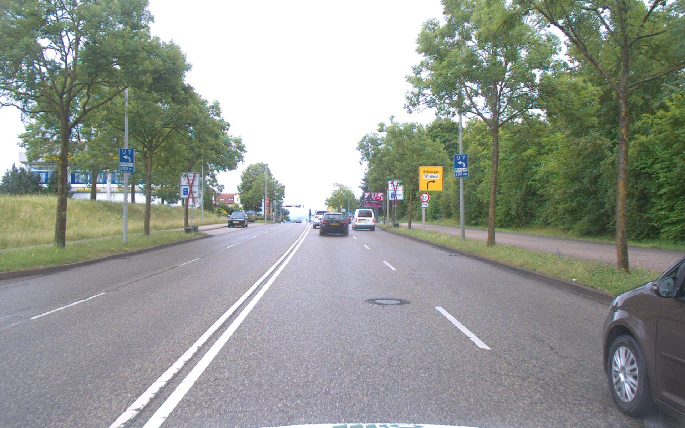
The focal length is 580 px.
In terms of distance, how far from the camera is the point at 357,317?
8412 millimetres

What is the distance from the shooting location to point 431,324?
7.96m

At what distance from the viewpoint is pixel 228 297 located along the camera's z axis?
34.0 ft

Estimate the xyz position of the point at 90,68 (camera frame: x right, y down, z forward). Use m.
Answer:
(-8.36, -4.40, 18.72)

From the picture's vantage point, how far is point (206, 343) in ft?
21.9

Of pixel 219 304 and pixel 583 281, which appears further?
pixel 583 281

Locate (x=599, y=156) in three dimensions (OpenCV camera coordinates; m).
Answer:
(12.31, -2.51, 28.20)

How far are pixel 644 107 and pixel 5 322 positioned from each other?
91.3 feet

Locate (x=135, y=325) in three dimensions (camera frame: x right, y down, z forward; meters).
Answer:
(-2.98, 1.54, 8.08)

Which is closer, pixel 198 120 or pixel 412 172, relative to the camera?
pixel 198 120

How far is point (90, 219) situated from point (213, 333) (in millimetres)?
36504

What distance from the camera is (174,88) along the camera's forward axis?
66.0 ft

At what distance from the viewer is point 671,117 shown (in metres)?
21.3

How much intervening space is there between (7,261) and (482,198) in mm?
37627

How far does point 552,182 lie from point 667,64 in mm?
21342

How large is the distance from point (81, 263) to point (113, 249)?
12.5 feet

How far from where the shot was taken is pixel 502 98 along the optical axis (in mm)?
23412

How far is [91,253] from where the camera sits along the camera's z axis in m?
20.2

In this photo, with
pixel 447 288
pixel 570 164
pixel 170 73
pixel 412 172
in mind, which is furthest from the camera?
pixel 412 172

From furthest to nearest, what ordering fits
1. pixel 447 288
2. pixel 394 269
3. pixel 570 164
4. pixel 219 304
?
pixel 570 164 > pixel 394 269 > pixel 447 288 > pixel 219 304

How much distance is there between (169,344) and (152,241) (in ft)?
71.9

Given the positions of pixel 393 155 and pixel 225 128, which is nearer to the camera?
pixel 225 128

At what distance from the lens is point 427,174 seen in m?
35.3
